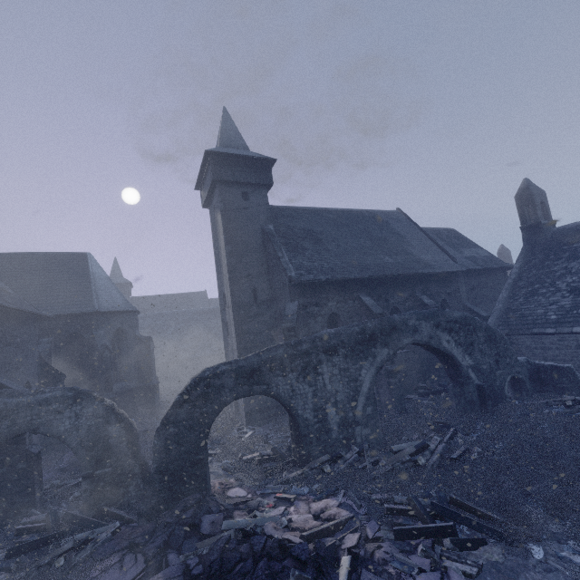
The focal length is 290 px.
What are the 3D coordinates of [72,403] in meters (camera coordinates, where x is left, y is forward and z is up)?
(6.55, 8.75, -3.43)

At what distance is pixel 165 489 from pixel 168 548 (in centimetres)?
170

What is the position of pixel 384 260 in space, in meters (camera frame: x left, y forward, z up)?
(-6.01, 18.39, 1.87)

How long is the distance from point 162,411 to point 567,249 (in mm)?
28270

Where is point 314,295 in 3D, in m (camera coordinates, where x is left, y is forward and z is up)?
(-1.31, 15.27, -0.31)

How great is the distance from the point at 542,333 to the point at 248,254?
16496 millimetres

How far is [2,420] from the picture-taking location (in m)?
8.19

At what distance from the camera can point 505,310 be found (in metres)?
18.3

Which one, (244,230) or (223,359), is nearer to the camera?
(244,230)

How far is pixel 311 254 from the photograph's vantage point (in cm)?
1684

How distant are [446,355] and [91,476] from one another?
13.5 meters

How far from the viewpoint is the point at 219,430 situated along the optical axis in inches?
558

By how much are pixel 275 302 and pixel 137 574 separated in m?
11.9

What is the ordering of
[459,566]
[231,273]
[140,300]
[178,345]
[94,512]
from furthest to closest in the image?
1. [140,300]
2. [178,345]
3. [231,273]
4. [94,512]
5. [459,566]

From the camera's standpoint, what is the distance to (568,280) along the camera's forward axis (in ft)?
53.8

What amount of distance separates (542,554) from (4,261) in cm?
2771

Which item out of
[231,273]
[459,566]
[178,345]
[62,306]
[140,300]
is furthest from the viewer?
[140,300]

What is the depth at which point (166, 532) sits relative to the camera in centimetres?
695

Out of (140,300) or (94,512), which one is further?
(140,300)

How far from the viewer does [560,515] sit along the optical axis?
20.4 feet

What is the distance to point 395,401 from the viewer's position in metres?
14.4

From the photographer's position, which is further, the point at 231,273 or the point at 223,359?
the point at 223,359

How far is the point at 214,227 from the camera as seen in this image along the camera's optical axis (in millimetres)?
18578
